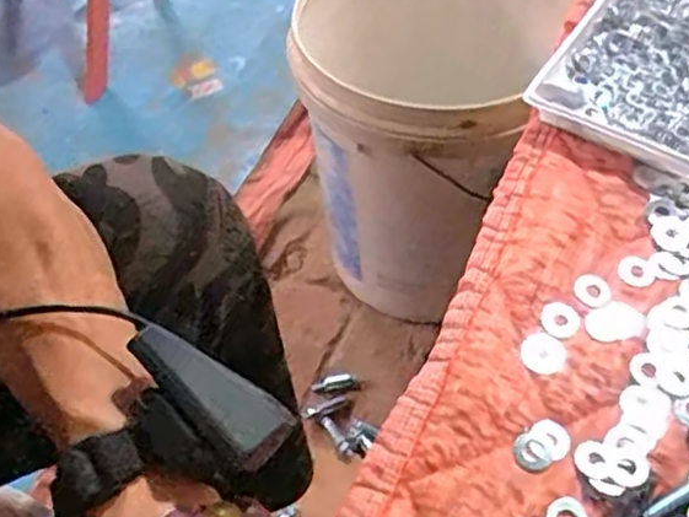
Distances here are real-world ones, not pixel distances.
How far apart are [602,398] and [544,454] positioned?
0.049 m

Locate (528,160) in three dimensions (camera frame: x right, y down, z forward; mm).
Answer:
(128, -68, 539)

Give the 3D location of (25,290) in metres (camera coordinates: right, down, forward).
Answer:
(-0.140, 0.014, 0.350)

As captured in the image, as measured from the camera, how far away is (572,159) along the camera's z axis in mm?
530

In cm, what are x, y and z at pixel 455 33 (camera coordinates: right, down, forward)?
(12.4, -24.9, 87.5)

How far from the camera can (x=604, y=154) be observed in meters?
0.529

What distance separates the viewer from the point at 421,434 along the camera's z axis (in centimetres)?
42.4

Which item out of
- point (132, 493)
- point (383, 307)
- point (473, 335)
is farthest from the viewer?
point (383, 307)

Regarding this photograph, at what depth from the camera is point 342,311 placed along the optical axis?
1.016 m

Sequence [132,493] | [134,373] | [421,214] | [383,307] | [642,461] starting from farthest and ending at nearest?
[383,307] → [421,214] → [642,461] → [134,373] → [132,493]

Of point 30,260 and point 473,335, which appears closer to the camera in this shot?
point 30,260

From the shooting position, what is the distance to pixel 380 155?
0.766 metres

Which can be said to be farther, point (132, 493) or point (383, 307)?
point (383, 307)

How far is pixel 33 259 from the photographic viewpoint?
35.3 centimetres

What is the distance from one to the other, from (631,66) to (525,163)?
0.117 metres

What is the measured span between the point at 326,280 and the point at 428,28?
350 mm

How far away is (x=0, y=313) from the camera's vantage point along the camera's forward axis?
0.349 meters

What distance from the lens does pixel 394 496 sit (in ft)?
1.329

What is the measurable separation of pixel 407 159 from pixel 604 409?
38.1cm

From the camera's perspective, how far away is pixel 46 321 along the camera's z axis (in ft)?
1.121

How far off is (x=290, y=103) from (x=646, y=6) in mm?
690

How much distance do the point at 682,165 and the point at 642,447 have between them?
0.201 meters

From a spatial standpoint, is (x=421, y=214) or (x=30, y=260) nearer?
(x=30, y=260)
